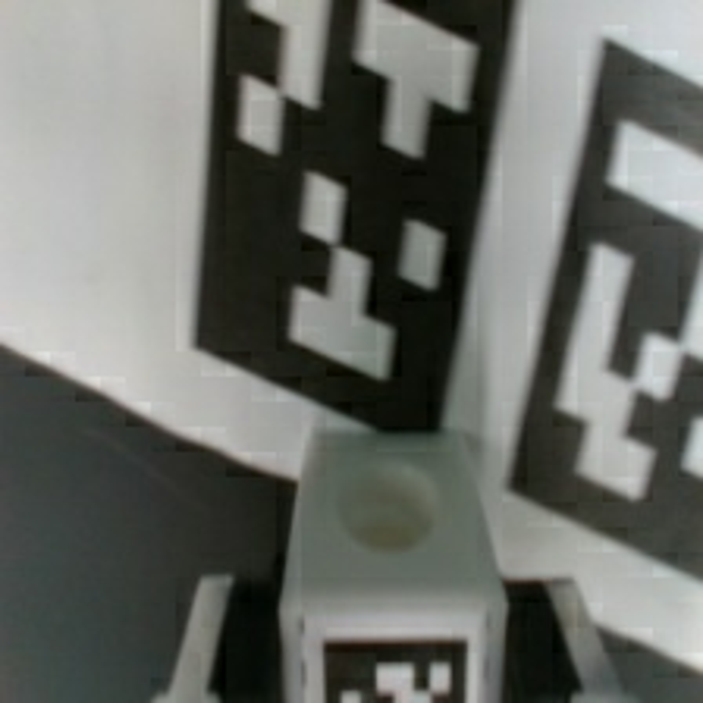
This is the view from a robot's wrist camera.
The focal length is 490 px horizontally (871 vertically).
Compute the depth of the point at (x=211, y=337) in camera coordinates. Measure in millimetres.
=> About 94 millimetres.
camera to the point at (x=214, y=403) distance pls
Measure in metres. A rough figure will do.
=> About 0.10 metres.
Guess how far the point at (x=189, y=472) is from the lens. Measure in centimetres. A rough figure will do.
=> About 10 centimetres.
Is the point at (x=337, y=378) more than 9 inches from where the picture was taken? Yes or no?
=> No.
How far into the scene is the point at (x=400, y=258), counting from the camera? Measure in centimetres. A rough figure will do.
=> About 9 centimetres.
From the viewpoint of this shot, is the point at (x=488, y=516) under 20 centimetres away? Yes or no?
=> Yes.
